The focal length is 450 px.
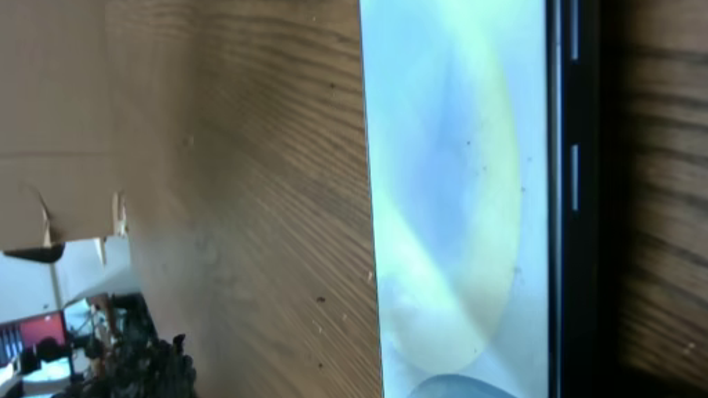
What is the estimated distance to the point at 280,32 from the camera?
18.4cm

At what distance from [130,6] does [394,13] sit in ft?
1.548

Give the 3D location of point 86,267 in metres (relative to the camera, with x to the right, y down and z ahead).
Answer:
(-2.205, 0.566, 3.743)

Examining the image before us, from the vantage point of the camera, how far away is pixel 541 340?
85 mm

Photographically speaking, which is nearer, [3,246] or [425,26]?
[425,26]

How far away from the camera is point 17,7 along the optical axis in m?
0.659

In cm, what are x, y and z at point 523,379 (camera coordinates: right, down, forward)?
(3.4, 3.7, 8.9)

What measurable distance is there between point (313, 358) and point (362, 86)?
0.125 metres

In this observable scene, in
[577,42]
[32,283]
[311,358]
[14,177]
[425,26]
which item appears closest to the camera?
[577,42]

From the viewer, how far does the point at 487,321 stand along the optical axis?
0.096 meters

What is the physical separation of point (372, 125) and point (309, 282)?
9.2 centimetres

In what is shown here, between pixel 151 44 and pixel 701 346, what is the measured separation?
1.458 ft

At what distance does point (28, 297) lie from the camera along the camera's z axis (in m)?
3.395

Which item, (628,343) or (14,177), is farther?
(14,177)

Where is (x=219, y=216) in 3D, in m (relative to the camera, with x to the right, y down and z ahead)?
(-0.088, 0.011, 0.298)

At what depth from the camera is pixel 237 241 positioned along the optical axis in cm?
27.2

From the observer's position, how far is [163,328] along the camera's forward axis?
1.932ft

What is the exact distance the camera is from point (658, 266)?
76mm

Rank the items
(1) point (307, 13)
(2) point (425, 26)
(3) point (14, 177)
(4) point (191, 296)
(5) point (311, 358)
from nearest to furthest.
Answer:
(2) point (425, 26)
(1) point (307, 13)
(5) point (311, 358)
(4) point (191, 296)
(3) point (14, 177)

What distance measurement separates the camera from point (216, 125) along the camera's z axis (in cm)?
27.6

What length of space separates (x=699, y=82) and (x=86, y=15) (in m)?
0.837

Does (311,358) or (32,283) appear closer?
(311,358)

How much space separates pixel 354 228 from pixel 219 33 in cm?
15.5
